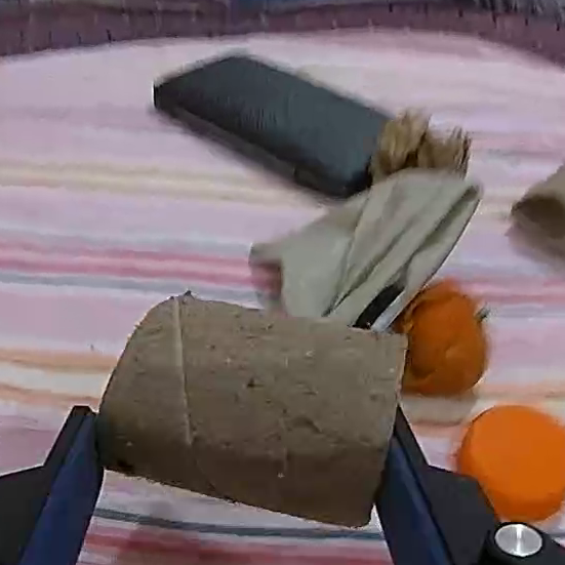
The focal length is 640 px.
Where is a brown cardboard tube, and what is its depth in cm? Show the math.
Position in the image: (263, 409)
Endpoints: (111, 376), (390, 435)
Size in pixels = sqrt((390 - 111)^2 + (435 - 376)^2) = 285 px
Actual size ≈ 5.3 cm
Distance from the camera = focal length * actual size / size in pixels = 640 * 5.3 / 285 = 11.9 cm
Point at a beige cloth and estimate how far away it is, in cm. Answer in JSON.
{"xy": [399, 229], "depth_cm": 22.0}
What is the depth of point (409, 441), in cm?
10.3
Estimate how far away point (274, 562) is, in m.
0.159
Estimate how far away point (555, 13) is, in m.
0.785
